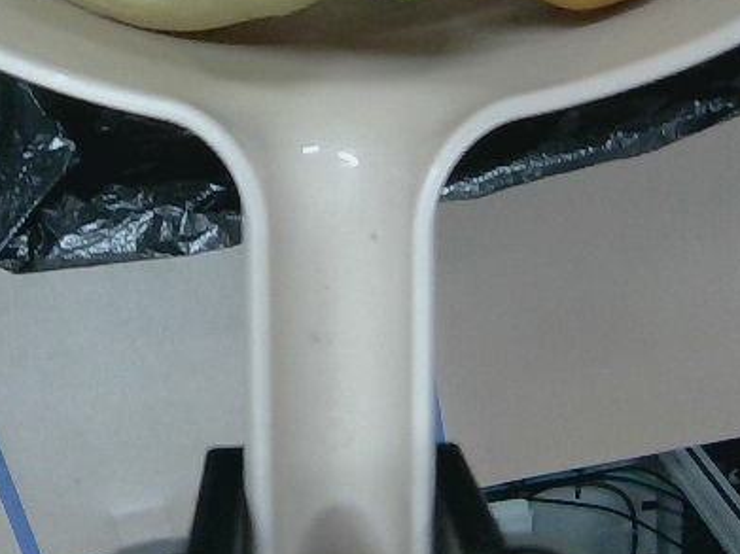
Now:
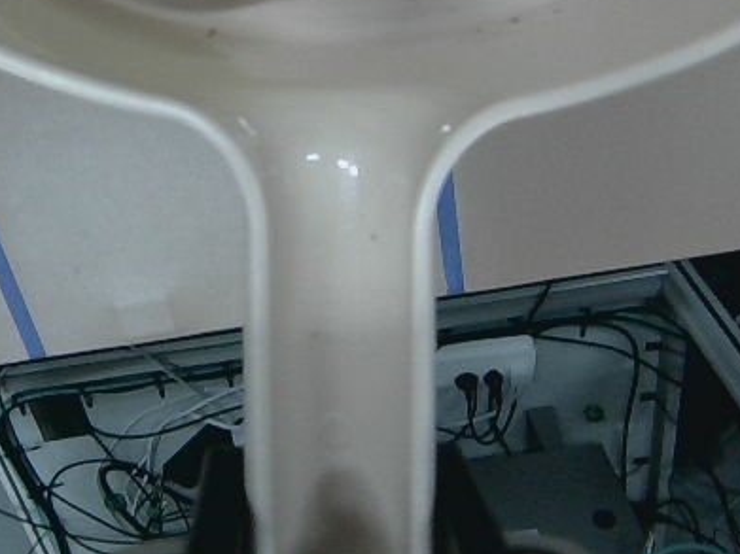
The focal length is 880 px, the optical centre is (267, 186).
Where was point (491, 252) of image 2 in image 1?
[480, 449]
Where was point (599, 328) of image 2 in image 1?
[593, 488]
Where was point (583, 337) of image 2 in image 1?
[579, 498]
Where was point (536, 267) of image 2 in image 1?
[521, 464]
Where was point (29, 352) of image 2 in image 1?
out of view
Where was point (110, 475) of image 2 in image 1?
out of view
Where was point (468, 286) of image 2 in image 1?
hidden
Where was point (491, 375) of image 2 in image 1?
hidden
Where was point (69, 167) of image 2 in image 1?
[71, 383]
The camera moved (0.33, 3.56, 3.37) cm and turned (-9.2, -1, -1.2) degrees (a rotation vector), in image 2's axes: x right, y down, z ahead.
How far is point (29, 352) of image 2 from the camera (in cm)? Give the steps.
In image 1: out of view, so can't triangulate
Depth ≈ 49.1 cm
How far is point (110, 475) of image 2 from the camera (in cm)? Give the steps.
In image 1: out of view, so can't triangulate
Depth ≈ 144.2 cm
